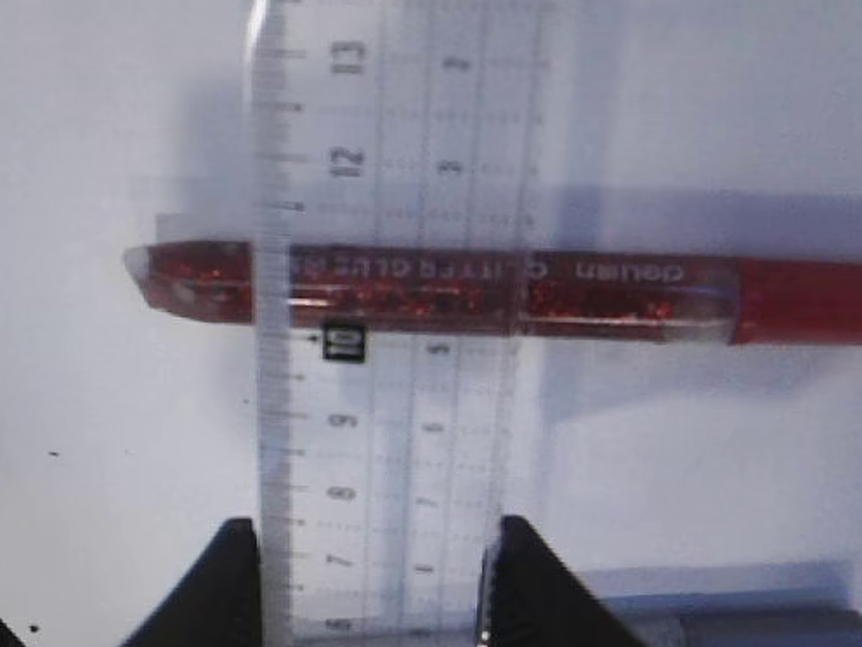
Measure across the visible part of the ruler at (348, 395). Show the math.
True size ~ 3.3 cm
Edge pixels: (259, 395), (510, 395)
Apparent size = 510 - 259 = 251 px
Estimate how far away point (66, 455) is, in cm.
17.6
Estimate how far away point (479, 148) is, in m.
0.101
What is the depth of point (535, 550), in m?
0.103
